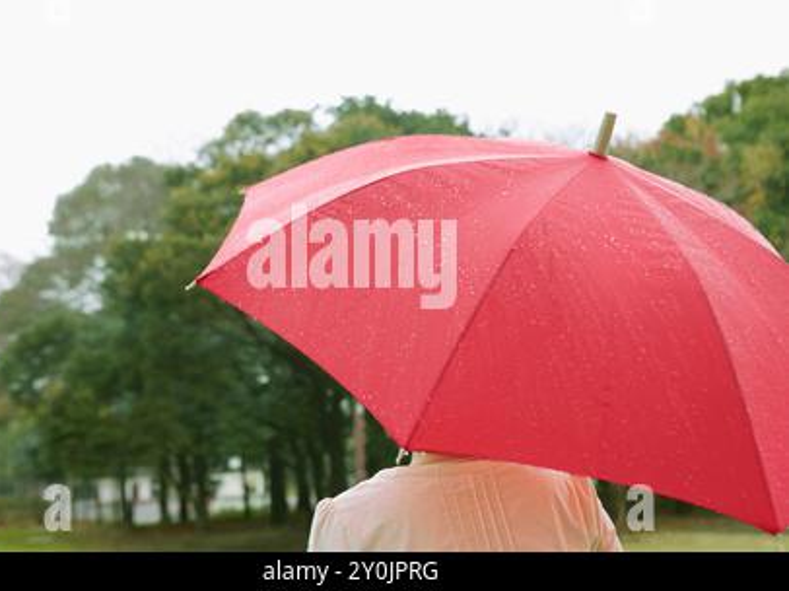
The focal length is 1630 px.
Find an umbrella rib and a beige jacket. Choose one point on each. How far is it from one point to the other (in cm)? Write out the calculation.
Umbrella rib: at (712, 315), depth: about 213.1 cm
Beige jacket: at (465, 512), depth: about 199.1 cm
Gap across the image: about 40.7 cm
Depth gap = 213.1 - 199.1 = 14.0 cm
Distance = sqrt(gap across the image^2 + depth gap^2) = sqrt(40.7^2 + 14.0^2) = 43.0 cm
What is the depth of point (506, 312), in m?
2.06
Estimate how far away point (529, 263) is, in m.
2.09
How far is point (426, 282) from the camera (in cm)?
212.8
